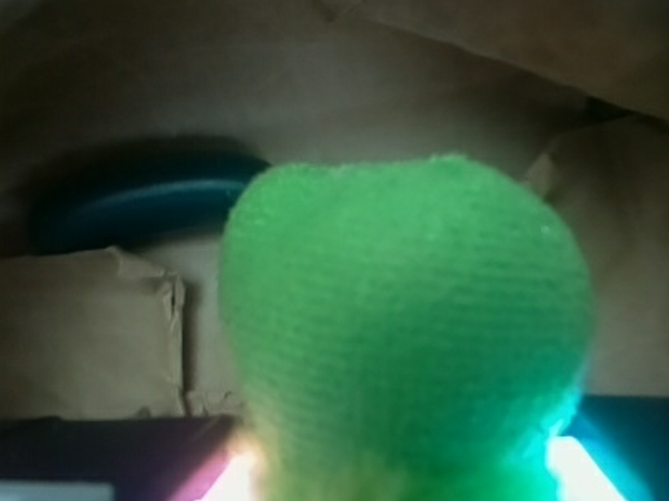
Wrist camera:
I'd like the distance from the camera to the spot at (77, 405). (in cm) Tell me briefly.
The spot at (77, 405) sits 16.4 centimeters from the camera.
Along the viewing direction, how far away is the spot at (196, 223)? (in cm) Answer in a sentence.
The image puts the spot at (196, 223) at a depth of 16.9 centimeters.
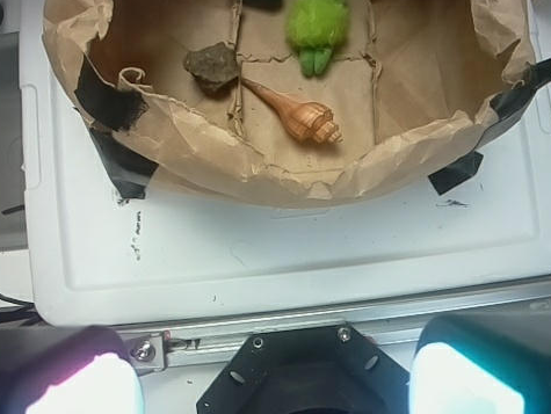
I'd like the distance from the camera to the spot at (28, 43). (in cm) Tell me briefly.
The spot at (28, 43) sits 29.1 centimeters from the camera.
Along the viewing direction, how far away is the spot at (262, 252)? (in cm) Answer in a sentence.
The image puts the spot at (262, 252) at a depth of 28.0 centimeters.
